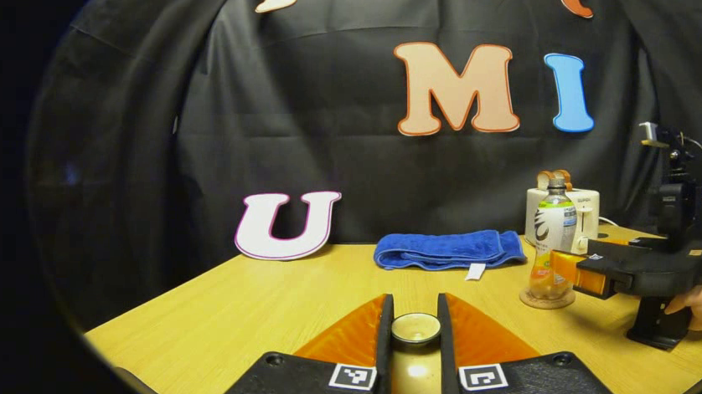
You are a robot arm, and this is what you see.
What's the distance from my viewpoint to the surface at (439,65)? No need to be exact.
Roughly 68 cm.

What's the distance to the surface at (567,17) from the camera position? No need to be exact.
Roughly 55 cm.

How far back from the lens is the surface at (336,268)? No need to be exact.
Roughly 61 cm.

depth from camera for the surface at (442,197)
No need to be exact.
Roughly 80 cm.

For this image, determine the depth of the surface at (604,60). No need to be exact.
Roughly 54 cm.

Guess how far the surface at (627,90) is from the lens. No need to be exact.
Roughly 52 cm.

